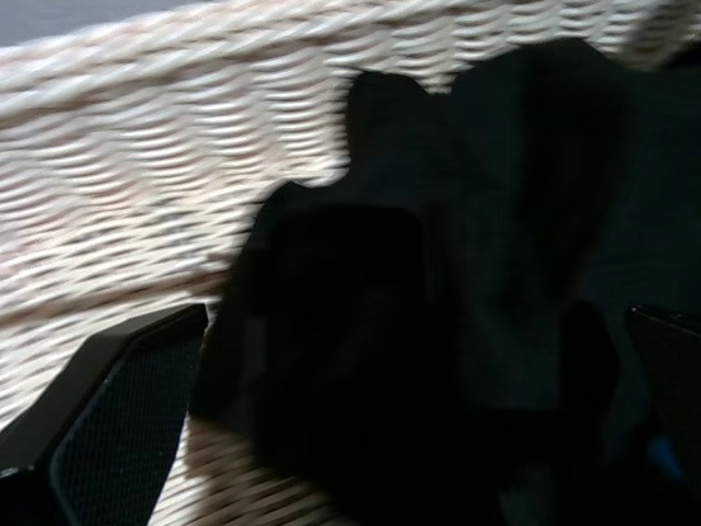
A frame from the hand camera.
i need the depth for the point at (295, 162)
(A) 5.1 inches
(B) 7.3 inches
(B)

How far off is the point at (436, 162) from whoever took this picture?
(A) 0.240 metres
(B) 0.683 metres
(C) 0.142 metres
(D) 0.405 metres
(C)

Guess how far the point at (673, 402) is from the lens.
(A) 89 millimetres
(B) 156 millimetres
(A)

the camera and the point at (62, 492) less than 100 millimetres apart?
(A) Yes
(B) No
(A)

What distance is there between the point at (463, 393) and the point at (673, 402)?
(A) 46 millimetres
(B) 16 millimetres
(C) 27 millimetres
(A)

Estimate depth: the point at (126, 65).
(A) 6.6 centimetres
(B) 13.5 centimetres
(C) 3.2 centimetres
(B)

